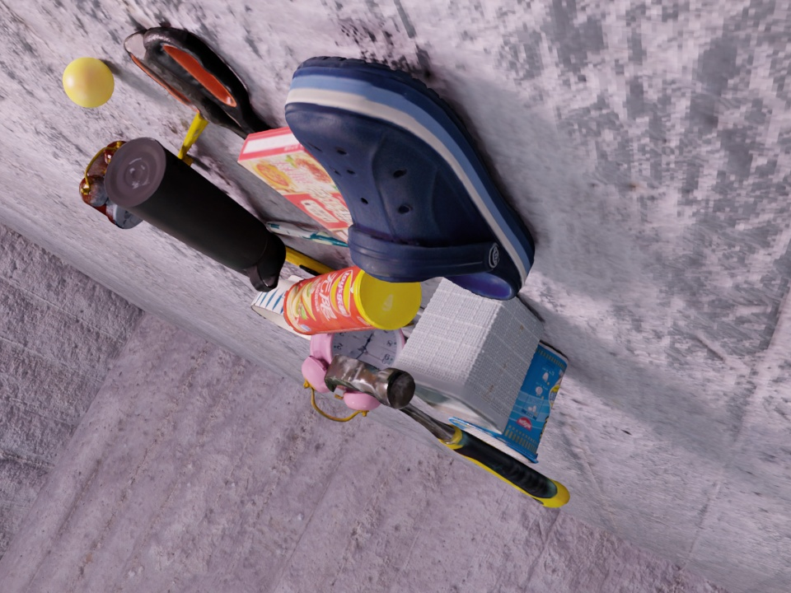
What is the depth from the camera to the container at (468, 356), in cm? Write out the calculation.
Edges: (515, 298), (465, 421)
Real size across the view ≈ 12.0 cm
Size in the image = √((515 − 465)² + (421 − 298)²) = 133 px
Focal length ≈ 760 px
Distance from the camera = focal length × real size ÷ size in the image = 760 × 12.0 ÷ 133 = 68.6 cm
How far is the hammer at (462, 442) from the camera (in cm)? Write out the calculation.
Edges: (331, 362), (567, 490)
Real size across the view ≈ 25.1 cm
Size in the image = √((567 − 331)² + (490 − 362)²) = 268 px
Distance from the camera = focal length × real size ÷ size in the image = 760 × 25.1 ÷ 268 = 71.2 cm
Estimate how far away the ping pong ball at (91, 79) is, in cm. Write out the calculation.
Edges: (62, 81), (114, 82)
Real size across the view ≈ 4.3 cm
Size in the image = √((114 − 62)² + (82 − 81)²) = 52 px
Distance from the camera = focal length × real size ÷ size in the image = 760 × 4.3 ÷ 52 = 62.8 cm
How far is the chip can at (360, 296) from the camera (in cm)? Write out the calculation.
Edges: (283, 303), (421, 295)
Real size across the view ≈ 14.9 cm
Size in the image = √((421 − 283)² + (303 − 295)²) = 138 px
Distance from the camera = focal length × real size ÷ size in the image = 760 × 14.9 ÷ 138 = 82.1 cm
